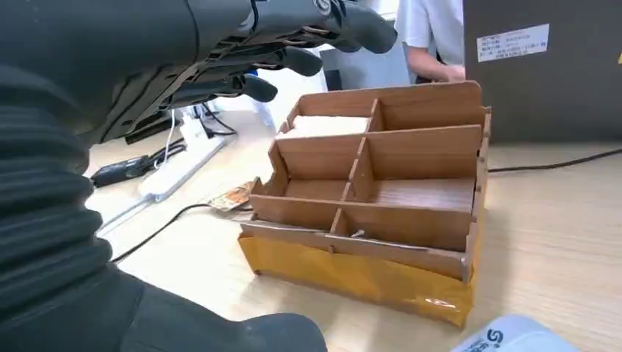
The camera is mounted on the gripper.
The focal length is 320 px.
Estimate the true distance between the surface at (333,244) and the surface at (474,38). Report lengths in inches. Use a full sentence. distance from the surface at (333,244) to the surface at (474,38) is roughly 10.7 inches
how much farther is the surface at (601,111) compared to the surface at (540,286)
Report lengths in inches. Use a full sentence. The front-to-back separation from the surface at (540,286) back to the surface at (601,111) is 3.9 inches.
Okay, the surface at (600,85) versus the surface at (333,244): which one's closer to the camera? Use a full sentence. Between the surface at (600,85) and the surface at (333,244), the one more in the foreground is the surface at (333,244).
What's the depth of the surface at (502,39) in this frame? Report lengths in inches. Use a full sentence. The depth of the surface at (502,39) is 12.9 inches.
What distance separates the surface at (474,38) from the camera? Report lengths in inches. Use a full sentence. The range from the camera to the surface at (474,38) is 13.2 inches.
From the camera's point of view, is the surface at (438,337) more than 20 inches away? No
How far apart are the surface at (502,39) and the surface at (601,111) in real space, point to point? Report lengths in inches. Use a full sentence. The distance of the surface at (502,39) from the surface at (601,111) is about 5.4 inches.
